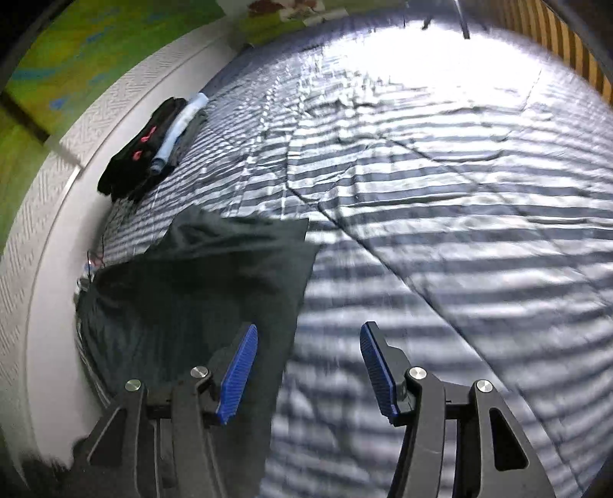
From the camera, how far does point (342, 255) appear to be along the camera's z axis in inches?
7.46

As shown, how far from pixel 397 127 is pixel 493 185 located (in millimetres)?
120

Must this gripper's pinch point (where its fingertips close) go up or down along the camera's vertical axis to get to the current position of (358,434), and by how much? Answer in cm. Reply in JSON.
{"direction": "down", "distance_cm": 7.6}

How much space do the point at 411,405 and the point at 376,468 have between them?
0.336 ft

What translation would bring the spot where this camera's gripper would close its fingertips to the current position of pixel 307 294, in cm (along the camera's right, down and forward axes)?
(-0.1, -1.6, 5.7)

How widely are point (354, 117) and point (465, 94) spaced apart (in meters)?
0.154

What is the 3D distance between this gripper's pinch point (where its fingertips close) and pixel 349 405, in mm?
64

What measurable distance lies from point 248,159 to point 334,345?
0.269 m

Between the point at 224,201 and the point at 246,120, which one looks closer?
the point at 224,201

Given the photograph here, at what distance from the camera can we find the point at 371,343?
3.87 inches

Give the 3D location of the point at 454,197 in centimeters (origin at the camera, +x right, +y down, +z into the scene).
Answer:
(11.9, -5.7, 16.2)

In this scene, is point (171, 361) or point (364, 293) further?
point (171, 361)

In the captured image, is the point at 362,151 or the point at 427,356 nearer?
the point at 427,356

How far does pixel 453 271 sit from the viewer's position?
0.146 m

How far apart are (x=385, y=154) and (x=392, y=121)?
5.6cm

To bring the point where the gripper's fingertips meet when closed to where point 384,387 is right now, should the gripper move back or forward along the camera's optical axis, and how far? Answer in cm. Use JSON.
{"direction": "back", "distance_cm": 5.3}

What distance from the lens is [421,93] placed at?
217mm

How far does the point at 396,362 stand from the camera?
82mm

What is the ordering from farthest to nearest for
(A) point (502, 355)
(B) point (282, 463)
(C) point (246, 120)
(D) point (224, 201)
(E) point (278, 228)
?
1. (C) point (246, 120)
2. (D) point (224, 201)
3. (E) point (278, 228)
4. (B) point (282, 463)
5. (A) point (502, 355)

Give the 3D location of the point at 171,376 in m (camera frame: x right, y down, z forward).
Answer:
(-0.153, 0.122, 0.217)

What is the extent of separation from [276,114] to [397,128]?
0.211 meters

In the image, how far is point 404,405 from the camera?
0.213 feet

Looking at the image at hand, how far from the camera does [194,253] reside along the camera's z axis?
23.6 cm

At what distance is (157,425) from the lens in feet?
0.194

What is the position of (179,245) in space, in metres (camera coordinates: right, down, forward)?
(-0.148, -0.026, 0.249)

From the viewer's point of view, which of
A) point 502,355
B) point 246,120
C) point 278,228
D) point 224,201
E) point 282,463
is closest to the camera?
point 502,355

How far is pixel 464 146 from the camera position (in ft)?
0.562
